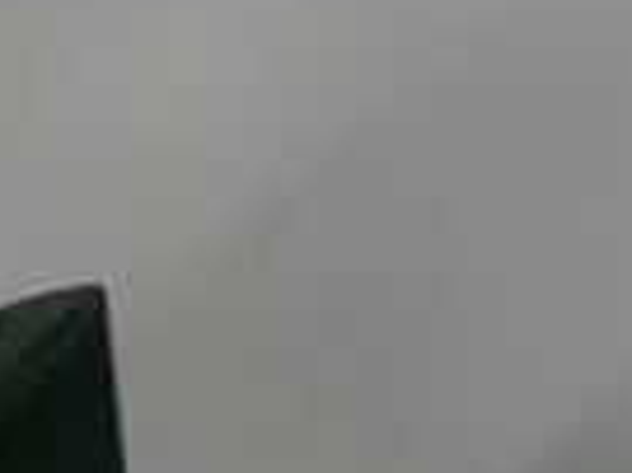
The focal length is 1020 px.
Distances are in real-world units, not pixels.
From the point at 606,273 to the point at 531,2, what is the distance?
6.0 centimetres

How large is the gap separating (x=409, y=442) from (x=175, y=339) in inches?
1.84

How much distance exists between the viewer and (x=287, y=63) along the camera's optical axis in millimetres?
203

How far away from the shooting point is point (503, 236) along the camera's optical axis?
0.17m

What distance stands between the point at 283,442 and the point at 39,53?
0.356 ft

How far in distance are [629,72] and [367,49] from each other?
0.05 m

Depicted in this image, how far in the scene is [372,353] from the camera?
16.5 cm

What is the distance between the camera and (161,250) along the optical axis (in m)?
0.19

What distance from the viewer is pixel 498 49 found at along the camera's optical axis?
18.8cm

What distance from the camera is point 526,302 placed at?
6.34 inches

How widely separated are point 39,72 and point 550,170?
0.11 metres

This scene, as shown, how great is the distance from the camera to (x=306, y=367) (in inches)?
6.61

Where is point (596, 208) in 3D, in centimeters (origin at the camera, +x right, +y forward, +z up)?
(4.7, 16.5, 0.5)

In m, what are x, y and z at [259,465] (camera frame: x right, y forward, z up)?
(-0.008, 0.162, -0.036)

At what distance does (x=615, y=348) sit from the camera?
152 millimetres

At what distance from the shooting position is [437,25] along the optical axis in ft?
0.64

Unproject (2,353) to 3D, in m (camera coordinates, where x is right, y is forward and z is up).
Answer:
(-0.025, 0.085, -0.009)

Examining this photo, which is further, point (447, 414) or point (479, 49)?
point (479, 49)

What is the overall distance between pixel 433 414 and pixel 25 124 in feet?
0.36
